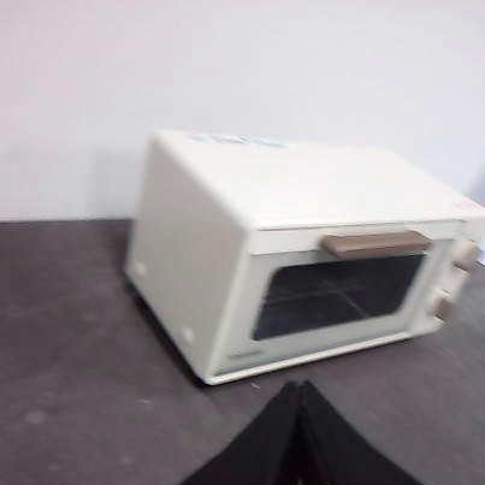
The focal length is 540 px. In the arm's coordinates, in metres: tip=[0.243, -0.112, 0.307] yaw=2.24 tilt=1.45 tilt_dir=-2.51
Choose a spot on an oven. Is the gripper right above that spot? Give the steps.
Oven: at (314, 253)
Going straight down, the gripper lands: below the image
Offset right in the image ≈ 0.045 m
Offset up in the image ≈ 0.361 m
Image right, in the arm's axes = (cos(yaw), sin(yaw)) = (cos(2.24), sin(2.24)) = (-0.620, 0.784)
Image up, in the arm's axes = (-sin(yaw), cos(yaw)) = (-0.784, -0.620)
Move = offset right × image right + offset up × image up = 0.045 × (-0.620, 0.784) + 0.361 × (-0.784, -0.620) = (-0.311, -0.189) m
Target = tip + move = (0.243, -0.112) + (-0.311, -0.189) = (-0.068, -0.301) m
Length of the move = √((-0.311)² + (-0.189)²) = 0.364 m
Lined up (within 0.02 m)? 0.364 ≥ 0.02, so no
